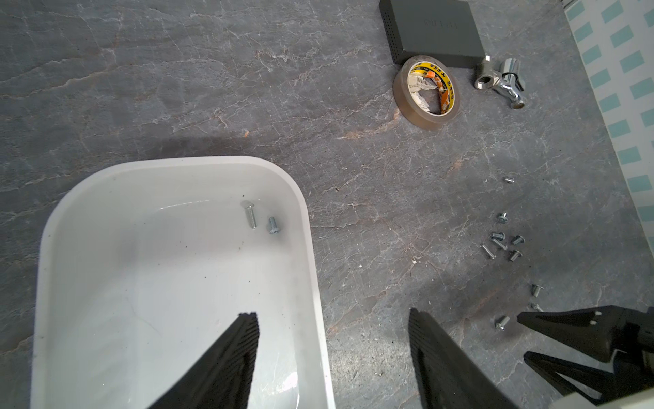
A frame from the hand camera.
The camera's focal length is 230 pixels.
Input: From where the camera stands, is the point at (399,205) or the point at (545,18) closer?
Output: point at (399,205)
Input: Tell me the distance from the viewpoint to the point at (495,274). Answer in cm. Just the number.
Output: 30.9
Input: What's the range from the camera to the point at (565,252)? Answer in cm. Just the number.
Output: 35.9
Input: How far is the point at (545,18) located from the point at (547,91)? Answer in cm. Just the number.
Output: 19.4
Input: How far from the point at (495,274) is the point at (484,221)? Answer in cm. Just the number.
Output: 6.7
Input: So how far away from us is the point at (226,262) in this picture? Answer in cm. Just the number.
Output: 21.7
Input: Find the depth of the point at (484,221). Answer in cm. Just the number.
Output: 32.2
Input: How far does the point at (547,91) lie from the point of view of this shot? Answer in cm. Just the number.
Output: 43.9
